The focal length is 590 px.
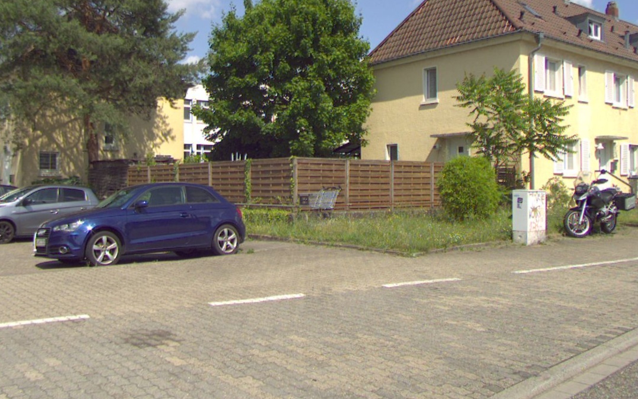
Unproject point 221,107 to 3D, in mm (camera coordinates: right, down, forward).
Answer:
(-4925, -4415, 29062)

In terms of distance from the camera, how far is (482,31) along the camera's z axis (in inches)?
909

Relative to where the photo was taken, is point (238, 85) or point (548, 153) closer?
point (548, 153)

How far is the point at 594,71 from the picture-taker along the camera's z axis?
83.2 ft

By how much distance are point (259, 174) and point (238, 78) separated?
9652 millimetres

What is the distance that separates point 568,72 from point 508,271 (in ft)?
55.7

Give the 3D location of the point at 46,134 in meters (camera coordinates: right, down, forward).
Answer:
(-11.76, -2.67, 24.01)

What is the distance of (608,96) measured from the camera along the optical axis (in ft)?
85.8

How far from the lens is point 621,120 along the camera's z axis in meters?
27.0

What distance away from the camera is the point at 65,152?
24.7 meters

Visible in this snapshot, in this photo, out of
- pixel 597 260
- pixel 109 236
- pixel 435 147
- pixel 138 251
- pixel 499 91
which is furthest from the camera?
pixel 435 147

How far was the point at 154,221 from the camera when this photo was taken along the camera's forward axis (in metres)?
9.86

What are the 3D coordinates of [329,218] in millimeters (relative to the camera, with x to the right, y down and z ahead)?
(211, 431, 14503)

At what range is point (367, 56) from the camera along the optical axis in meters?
26.6

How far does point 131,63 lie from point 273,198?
917 cm

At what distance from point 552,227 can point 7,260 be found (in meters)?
12.0

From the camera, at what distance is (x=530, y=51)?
22116 millimetres

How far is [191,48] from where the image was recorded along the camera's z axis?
22.7 m

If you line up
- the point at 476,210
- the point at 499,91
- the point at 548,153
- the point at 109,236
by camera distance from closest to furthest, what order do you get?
the point at 109,236 < the point at 476,210 < the point at 499,91 < the point at 548,153

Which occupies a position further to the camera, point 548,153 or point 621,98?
point 621,98

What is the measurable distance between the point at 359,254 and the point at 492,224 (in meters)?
5.46

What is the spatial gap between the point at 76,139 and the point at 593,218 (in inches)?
792

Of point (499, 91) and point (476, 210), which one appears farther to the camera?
point (499, 91)
